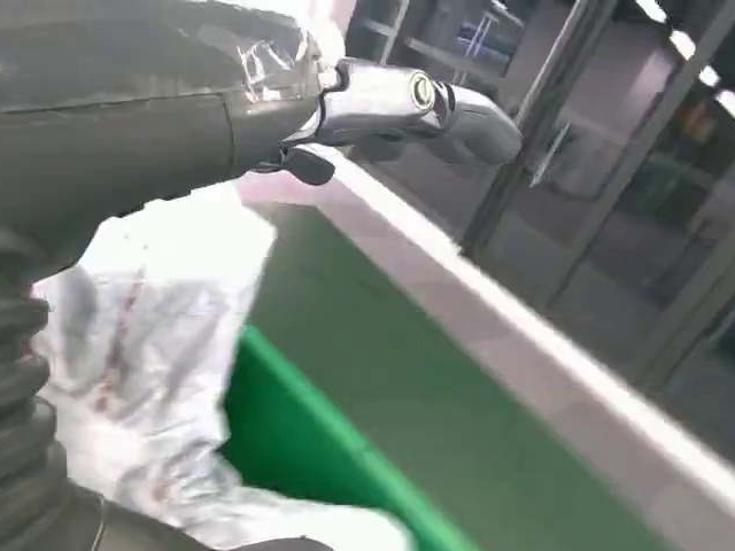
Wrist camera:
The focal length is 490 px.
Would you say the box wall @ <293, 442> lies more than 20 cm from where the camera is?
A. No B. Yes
B. Yes
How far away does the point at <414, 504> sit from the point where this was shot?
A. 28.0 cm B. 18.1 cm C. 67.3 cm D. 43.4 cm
A. 28.0 cm
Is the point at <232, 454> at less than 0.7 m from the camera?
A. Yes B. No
A. Yes
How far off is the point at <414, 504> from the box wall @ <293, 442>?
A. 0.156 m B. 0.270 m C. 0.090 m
C. 0.090 m
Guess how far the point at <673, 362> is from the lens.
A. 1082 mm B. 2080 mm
B. 2080 mm
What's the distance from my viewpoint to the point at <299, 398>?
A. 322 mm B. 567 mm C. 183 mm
A. 322 mm
